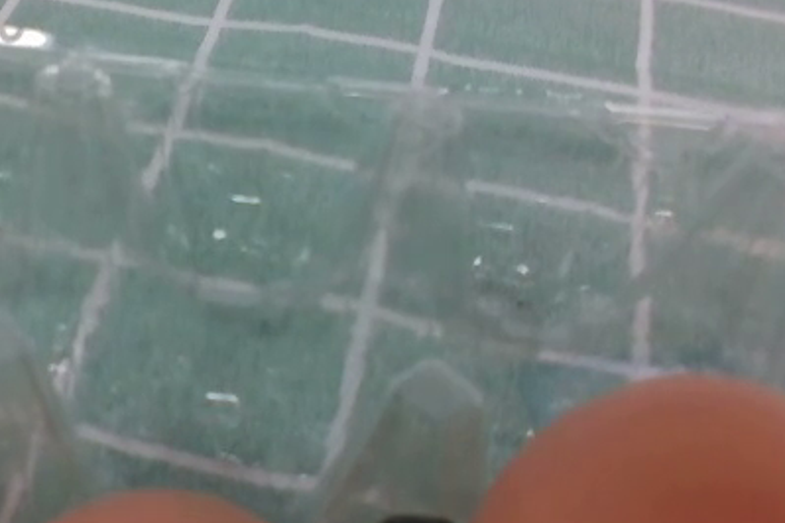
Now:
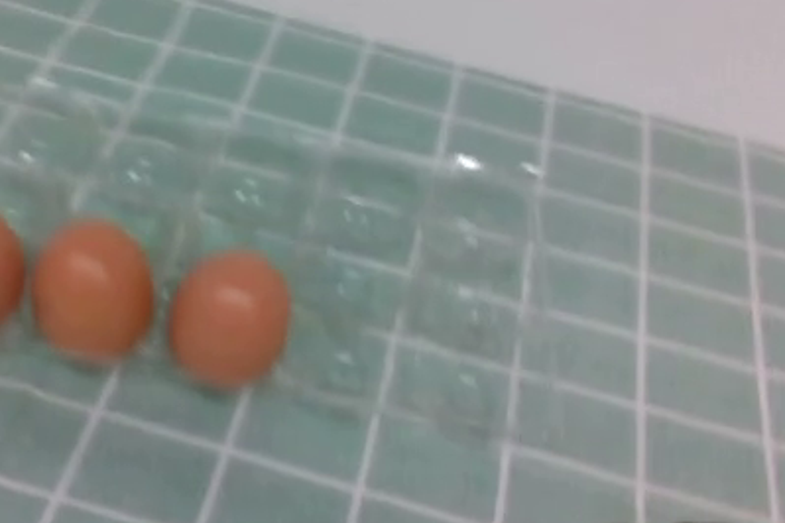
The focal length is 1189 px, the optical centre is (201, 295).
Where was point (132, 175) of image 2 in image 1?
[220, 231]
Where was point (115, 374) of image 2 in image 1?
out of view
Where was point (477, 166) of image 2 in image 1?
out of view
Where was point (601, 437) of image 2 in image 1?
out of view
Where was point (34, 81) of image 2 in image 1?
out of view
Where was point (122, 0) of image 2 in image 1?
out of view
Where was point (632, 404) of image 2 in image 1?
out of view
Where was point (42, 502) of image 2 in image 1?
out of view
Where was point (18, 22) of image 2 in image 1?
out of view
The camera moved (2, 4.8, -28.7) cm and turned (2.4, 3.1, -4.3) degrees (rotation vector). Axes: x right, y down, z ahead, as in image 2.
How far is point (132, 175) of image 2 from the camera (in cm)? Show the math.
In image 1: (220, 231)
Lens distortion: small
With the camera's turn undone = (220, 231) rotated by (-2.4, -3.1, 4.3) degrees = (159, 280)
Disparity in y = 280 − 175 = 105 px
Pixels from centre = 280 − 295 = -15 px
Depth = (focal length × move down − pixels from centre × move ahead) / disparity = (1189 × 4.8 − (-15) × (-28.7)) / 105 = (5707.2 − 430.5) / 105 = 5276.7 / 105 = 50.3 cm
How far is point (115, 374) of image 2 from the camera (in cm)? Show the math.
In image 1: out of view, so can't triangulate
Depth ≈ 43.0 cm
